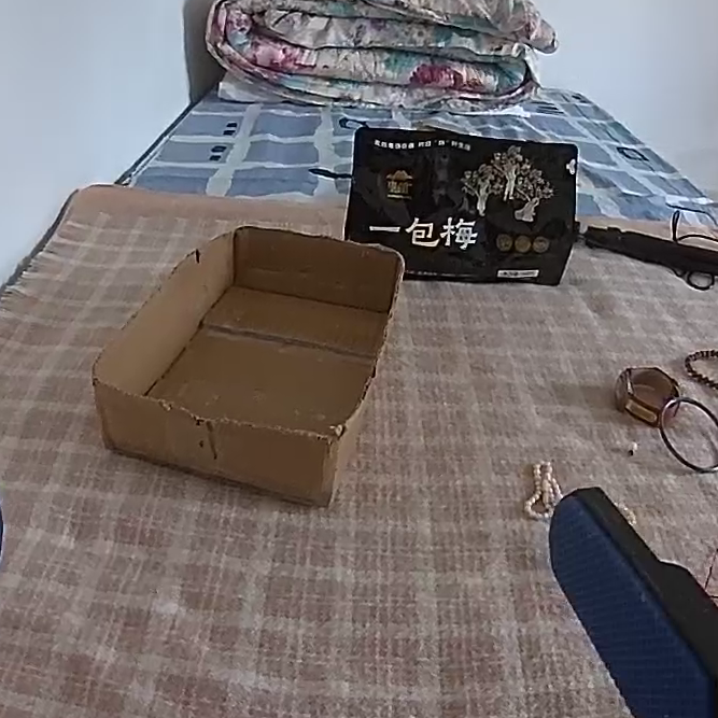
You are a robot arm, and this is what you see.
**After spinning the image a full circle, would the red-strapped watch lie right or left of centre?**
right

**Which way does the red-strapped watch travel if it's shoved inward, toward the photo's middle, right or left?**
left

